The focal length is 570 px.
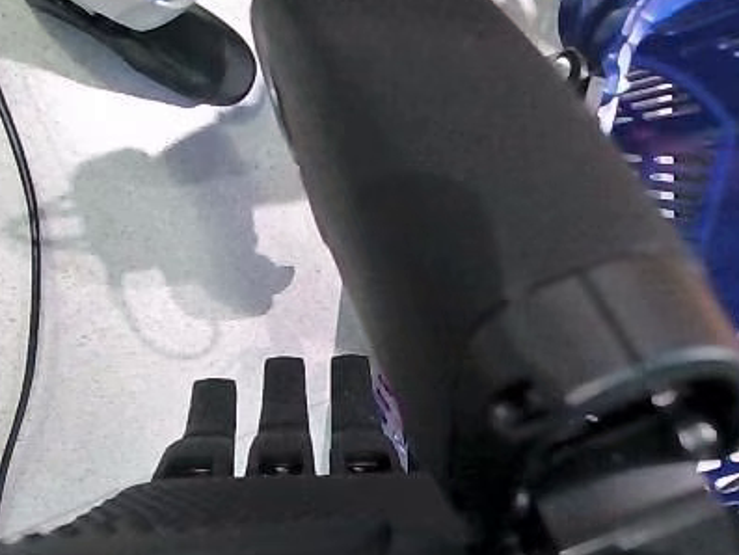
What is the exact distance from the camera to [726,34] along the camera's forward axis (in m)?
0.373

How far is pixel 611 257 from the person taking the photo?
0.060 meters

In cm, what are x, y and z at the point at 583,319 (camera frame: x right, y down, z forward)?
(2.1, 0.4, 5.6)

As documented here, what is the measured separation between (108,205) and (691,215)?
1.654 feet

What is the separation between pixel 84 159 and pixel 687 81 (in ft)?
1.593

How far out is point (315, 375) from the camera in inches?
23.29

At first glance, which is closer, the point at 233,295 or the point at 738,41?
the point at 738,41

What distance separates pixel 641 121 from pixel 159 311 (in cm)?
46.1

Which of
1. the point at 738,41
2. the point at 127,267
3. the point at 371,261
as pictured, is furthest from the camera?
the point at 127,267

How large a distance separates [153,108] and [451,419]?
51.2 centimetres

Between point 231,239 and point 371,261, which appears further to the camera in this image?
point 231,239

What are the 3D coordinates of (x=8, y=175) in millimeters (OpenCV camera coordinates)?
(-312, -88, 482)

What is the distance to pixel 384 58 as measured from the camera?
0.079 meters

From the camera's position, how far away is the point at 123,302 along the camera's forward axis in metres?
0.525

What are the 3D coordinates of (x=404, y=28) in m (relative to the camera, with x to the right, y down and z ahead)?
(0.005, -0.034, 0.081)

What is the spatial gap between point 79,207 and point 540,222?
20.57 inches

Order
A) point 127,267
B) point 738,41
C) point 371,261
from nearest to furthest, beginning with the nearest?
point 371,261 < point 738,41 < point 127,267

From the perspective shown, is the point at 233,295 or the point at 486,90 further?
the point at 233,295

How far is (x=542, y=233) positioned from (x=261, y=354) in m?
0.532

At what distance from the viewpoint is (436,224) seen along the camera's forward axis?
2.59 inches

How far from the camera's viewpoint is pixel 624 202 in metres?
0.066

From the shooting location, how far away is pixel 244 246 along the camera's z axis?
0.547 meters

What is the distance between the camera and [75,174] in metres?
0.495
